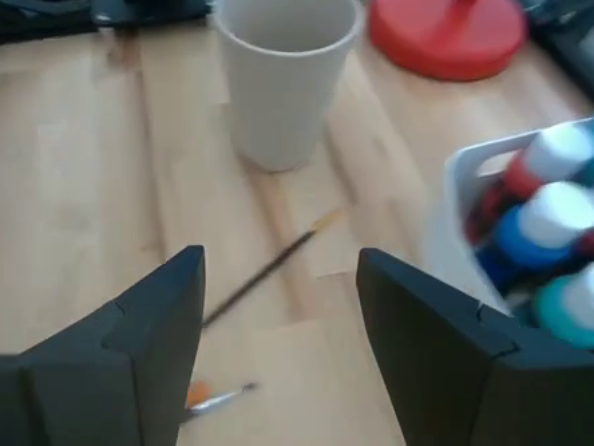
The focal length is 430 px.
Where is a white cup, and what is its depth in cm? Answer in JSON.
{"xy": [281, 63], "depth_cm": 24.1}
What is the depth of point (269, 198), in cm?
32.9
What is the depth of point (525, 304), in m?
0.228
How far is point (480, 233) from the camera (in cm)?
28.6
